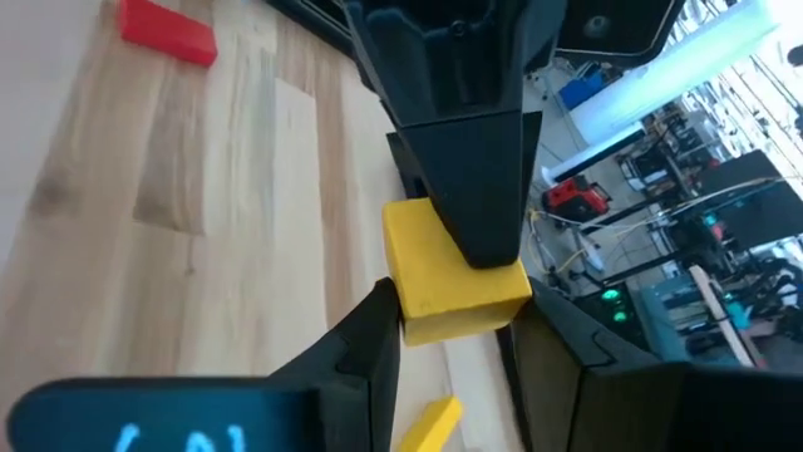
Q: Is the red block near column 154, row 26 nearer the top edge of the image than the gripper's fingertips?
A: yes
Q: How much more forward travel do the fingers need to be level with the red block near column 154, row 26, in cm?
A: 22.9 centimeters
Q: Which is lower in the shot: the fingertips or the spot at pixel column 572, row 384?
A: the spot at pixel column 572, row 384
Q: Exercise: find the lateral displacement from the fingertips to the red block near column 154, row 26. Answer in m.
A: 0.195 meters to the left
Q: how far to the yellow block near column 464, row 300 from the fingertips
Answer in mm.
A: 18 millimeters
